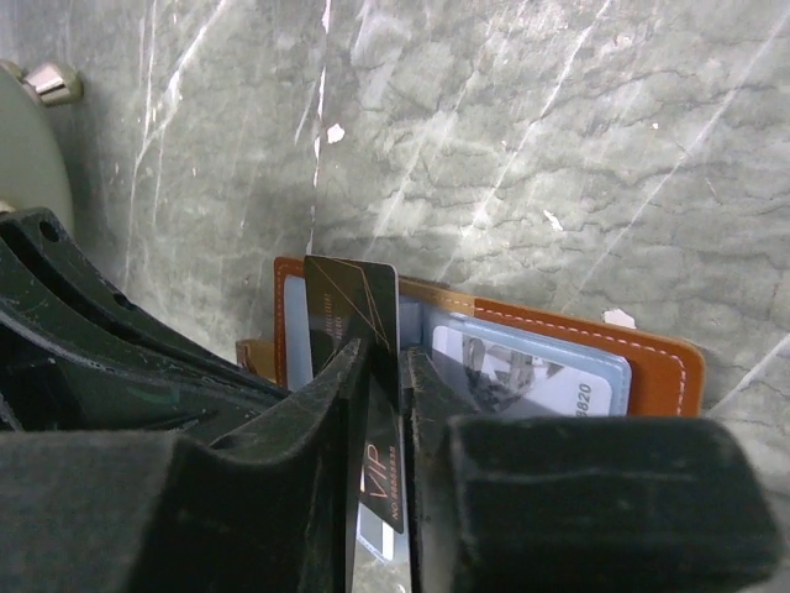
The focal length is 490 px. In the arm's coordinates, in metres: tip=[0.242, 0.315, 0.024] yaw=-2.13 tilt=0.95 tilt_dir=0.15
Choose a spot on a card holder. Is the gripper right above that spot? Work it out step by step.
Card holder: pixel (668, 367)
Going straight down, the gripper lands at: (424, 337)
Gap right in the picture ≈ 0.073 m
Gap up in the picture ≈ 0.010 m, after correcting for the viewing angle (in raw pixels, the point is below the landing spot)
Picture right, in the arm's axes = (cos(yaw), sin(yaw)) = (cos(-2.13), sin(-2.13)) = (-0.531, -0.848)
Picture up, in the arm's axes = (-sin(yaw), cos(yaw)) = (0.848, -0.531)
Move = gap right * picture right + gap up * picture up = 0.073 * (-0.531, -0.848) + 0.010 * (0.848, -0.531) = (-0.030, -0.067) m
Goal = tip + move = (0.242, 0.315) + (-0.030, -0.067) = (0.212, 0.248) m
Distance to move = sqrt((-0.030)^2 + (-0.067)^2) = 0.073 m
Lined up (within 0.02 m)? 0.073 >= 0.02, so no
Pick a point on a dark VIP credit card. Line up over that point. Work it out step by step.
Dark VIP credit card: pixel (352, 295)
Going straight down, the gripper lands at: (424, 337)
Gap right in the picture ≈ -0.017 m
Gap up in the picture ≈ 0.014 m
Picture right, in the arm's axes = (cos(yaw), sin(yaw)) = (cos(-2.13), sin(-2.13)) = (-0.531, -0.848)
Picture up, in the arm's axes = (-sin(yaw), cos(yaw)) = (0.848, -0.531)
Move = gap right * picture right + gap up * picture up = -0.017 * (-0.531, -0.848) + 0.014 * (0.848, -0.531) = (0.021, 0.007) m
Goal = tip + move = (0.242, 0.315) + (0.021, 0.007) = (0.263, 0.322) m
Distance to move = sqrt(0.021^2 + 0.007^2) = 0.022 m
Lined up before moving (within 0.02 m)? 0.022 >= 0.02, so no
